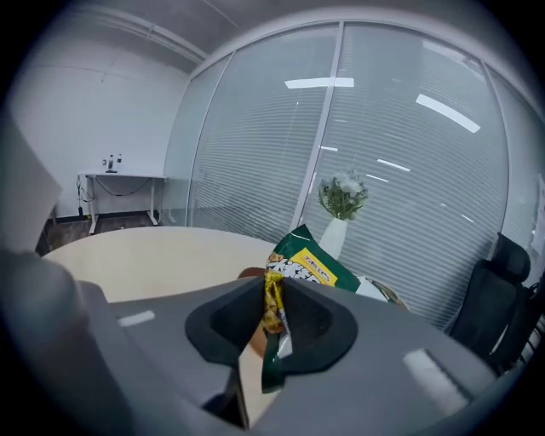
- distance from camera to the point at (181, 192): 1.194 metres
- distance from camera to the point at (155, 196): 1.573 metres
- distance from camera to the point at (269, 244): 0.550 metres
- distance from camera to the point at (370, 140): 0.423 metres
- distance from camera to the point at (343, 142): 0.480 metres
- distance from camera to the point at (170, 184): 1.370 metres
